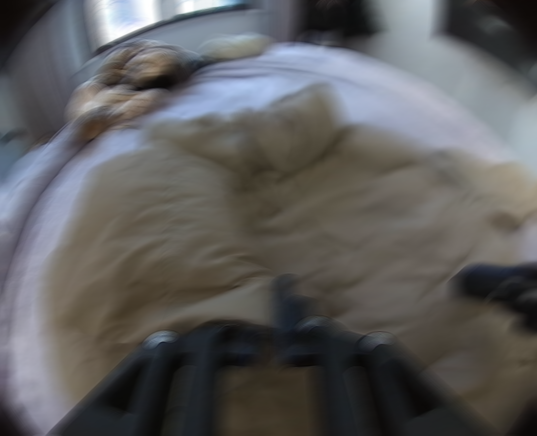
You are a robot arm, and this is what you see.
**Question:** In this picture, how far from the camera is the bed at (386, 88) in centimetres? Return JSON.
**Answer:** {"estimate_cm": 41.2}

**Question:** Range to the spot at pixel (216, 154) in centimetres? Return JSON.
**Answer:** {"estimate_cm": 16.2}

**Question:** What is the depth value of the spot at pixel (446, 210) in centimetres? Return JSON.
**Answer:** {"estimate_cm": 15.1}

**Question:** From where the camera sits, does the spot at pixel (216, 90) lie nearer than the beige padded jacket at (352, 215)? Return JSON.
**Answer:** {"estimate": false}

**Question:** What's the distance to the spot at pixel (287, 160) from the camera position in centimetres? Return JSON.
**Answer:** {"estimate_cm": 18.0}

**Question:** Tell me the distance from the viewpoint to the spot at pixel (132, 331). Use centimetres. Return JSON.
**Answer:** {"estimate_cm": 7.6}

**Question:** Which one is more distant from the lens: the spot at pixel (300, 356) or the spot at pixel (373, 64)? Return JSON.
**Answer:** {"estimate": "spot at pixel (373, 64)"}

